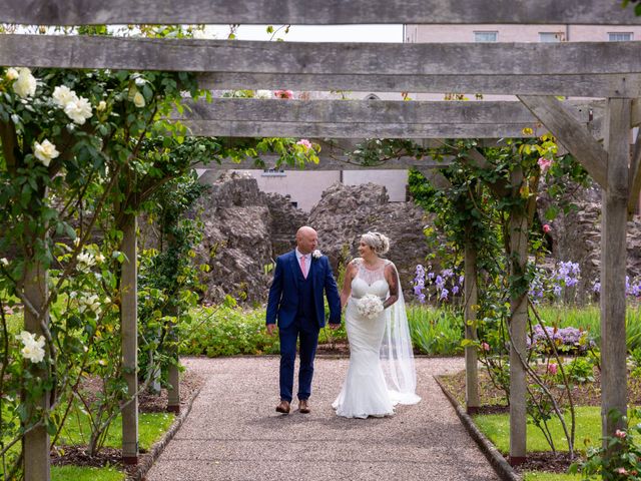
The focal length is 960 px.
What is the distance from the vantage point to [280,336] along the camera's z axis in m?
9.20

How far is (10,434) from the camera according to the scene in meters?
4.88

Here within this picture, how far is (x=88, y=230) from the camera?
499 cm

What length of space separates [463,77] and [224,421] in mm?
4990

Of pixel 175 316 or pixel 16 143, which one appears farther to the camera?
pixel 175 316

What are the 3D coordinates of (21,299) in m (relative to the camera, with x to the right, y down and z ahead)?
(-1.46, 0.29, 4.68)

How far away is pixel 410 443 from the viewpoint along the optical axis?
8094mm

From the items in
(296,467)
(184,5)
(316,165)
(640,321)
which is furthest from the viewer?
(640,321)

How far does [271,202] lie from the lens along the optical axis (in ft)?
73.3

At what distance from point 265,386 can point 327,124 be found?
4.14 meters

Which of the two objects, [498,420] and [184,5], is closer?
[184,5]

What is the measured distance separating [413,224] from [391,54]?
14149 mm

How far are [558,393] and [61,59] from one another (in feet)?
23.9

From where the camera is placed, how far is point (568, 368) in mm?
7512

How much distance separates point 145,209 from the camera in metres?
7.42

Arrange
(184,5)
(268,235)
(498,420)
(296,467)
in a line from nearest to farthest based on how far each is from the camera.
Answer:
(184,5) < (296,467) < (498,420) < (268,235)

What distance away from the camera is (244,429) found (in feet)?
28.2

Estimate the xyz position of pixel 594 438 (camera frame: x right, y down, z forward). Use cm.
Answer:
(221, 160, 774)

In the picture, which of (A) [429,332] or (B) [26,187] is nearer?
(B) [26,187]

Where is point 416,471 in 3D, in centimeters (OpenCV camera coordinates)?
(71, 170, 709)

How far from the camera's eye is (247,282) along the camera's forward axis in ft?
58.9

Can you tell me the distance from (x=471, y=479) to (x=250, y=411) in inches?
126

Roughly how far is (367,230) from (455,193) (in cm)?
994
